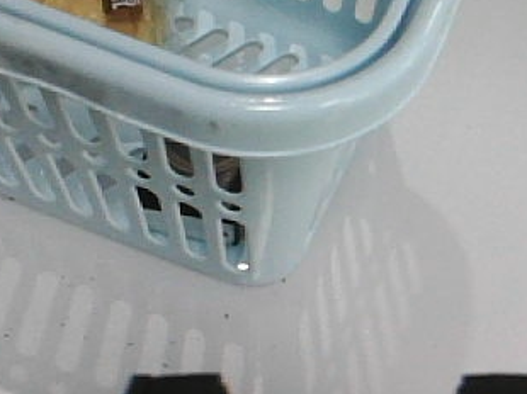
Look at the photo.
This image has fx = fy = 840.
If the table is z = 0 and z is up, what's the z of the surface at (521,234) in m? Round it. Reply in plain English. Its height is 0.00 m.
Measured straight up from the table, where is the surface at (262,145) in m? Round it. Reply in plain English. Its height is 0.17 m.
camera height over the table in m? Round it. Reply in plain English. The camera is at 0.37 m.
